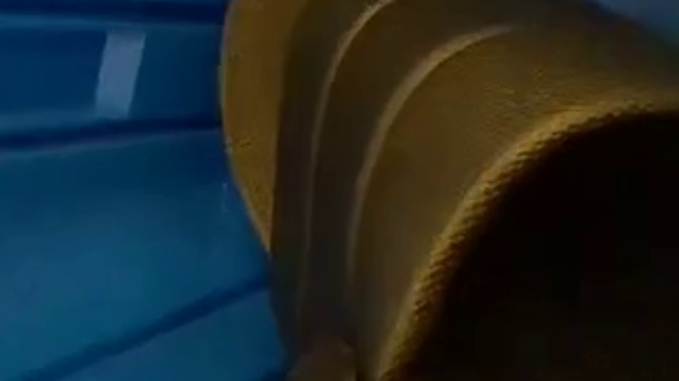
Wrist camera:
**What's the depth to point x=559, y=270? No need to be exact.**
14 centimetres

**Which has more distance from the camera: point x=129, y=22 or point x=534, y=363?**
point x=129, y=22

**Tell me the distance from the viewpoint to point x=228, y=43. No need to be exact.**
19 centimetres

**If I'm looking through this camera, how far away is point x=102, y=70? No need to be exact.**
17 centimetres

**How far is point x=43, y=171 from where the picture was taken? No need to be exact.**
16 centimetres

